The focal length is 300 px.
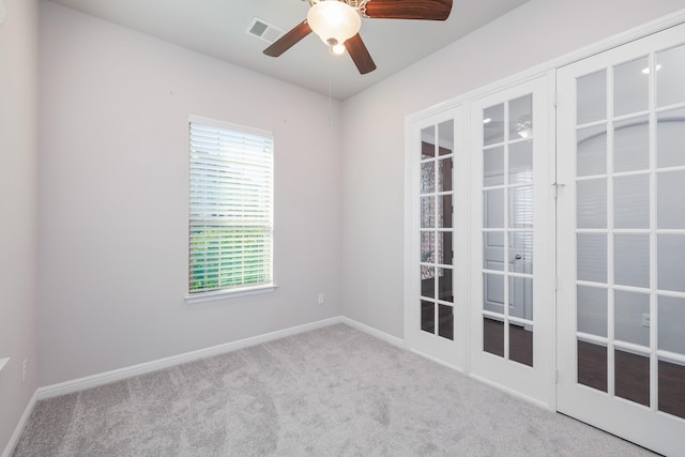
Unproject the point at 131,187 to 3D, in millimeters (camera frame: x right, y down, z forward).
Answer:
(-1880, -362, 2707)

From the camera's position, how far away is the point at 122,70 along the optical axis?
8.77ft

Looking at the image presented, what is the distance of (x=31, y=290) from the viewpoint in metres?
2.21

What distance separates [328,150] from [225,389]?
9.68 feet

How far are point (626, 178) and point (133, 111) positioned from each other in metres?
3.83

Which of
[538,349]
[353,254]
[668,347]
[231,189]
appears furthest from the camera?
[353,254]

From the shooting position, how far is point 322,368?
2.85 meters

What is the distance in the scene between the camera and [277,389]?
2490 mm

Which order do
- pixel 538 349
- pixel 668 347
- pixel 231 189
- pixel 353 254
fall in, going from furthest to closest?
pixel 353 254 > pixel 231 189 > pixel 538 349 > pixel 668 347

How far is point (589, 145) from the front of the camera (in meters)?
2.10

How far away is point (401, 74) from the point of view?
11.1ft

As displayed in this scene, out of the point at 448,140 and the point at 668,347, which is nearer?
the point at 668,347

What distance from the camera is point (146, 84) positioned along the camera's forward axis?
2.78 metres

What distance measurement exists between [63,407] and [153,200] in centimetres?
170

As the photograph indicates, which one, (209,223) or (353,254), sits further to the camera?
(353,254)

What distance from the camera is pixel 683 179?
5.75 ft

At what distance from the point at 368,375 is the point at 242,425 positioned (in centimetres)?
114

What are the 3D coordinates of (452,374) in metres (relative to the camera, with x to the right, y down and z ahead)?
(0.99, 1.31, 2.75)

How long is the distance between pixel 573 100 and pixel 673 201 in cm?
88

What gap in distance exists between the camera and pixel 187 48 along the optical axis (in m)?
3.00

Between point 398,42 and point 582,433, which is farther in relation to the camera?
point 398,42

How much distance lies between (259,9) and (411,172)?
2.01m

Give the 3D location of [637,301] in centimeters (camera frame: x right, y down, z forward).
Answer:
(191, 47, 197)
